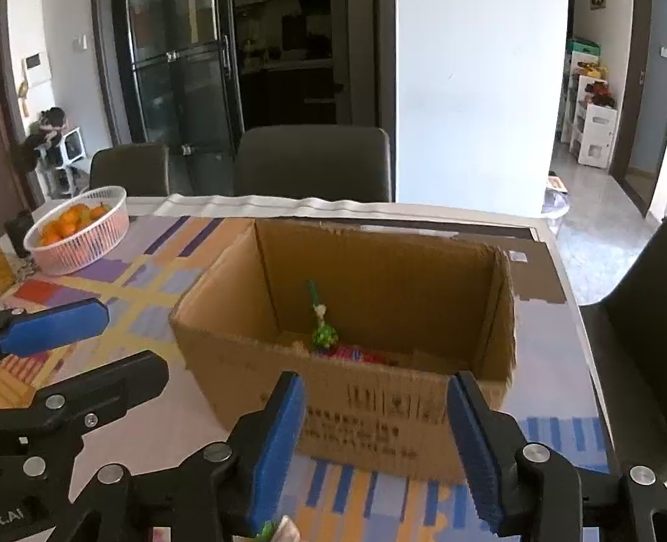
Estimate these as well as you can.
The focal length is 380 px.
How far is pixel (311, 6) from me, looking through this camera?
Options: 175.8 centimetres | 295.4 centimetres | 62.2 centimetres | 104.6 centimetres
295.4 centimetres
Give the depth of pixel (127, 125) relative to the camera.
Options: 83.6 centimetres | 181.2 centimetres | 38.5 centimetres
181.2 centimetres
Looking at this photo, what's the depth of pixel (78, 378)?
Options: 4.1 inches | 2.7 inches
4.1 inches
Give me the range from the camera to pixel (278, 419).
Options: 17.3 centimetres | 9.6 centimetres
9.6 centimetres
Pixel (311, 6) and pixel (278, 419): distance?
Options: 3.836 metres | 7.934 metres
3.836 metres
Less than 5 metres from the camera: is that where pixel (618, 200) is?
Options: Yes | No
Yes
